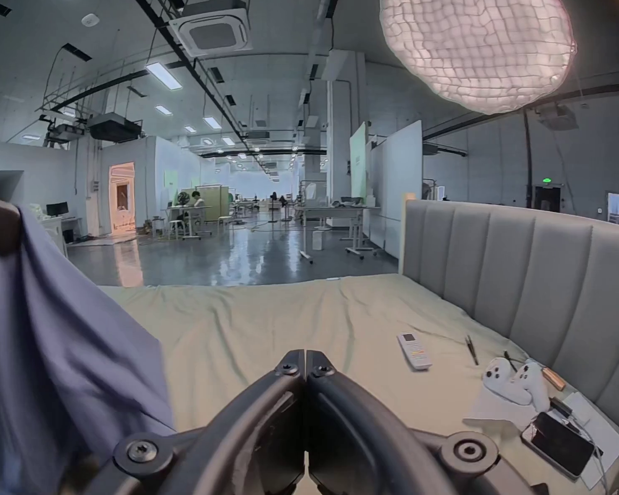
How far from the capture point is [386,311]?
2.378 feet

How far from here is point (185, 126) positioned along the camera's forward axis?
6.29 meters

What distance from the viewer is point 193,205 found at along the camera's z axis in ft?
19.51

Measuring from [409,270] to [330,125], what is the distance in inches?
216.07

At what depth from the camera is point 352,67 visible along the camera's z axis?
516.3cm

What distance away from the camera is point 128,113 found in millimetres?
4966

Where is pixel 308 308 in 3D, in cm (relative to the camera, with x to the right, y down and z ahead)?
(-0.2, 20.1, 77.3)

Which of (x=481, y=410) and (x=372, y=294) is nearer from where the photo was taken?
(x=481, y=410)

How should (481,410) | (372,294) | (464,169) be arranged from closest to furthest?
(481,410) → (372,294) → (464,169)

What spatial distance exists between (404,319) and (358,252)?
295.4cm

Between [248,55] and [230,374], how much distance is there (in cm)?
696.6

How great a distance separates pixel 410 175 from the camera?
2656mm

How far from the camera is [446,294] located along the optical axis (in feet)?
2.46

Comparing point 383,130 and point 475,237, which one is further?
point 383,130

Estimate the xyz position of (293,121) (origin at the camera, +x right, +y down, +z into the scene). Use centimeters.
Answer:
(-52.9, -430.0, 742.0)

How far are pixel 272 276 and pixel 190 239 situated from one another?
325.5 centimetres

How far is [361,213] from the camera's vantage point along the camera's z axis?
355.3cm

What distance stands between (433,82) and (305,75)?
6.24 metres

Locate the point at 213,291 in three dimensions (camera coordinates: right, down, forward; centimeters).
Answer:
(-38.7, 17.7, 90.1)

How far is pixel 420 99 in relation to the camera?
6296 millimetres

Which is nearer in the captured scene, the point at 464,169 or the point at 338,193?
the point at 338,193

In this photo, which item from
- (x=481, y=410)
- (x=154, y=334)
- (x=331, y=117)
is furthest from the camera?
(x=331, y=117)

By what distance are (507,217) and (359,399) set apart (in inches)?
26.57
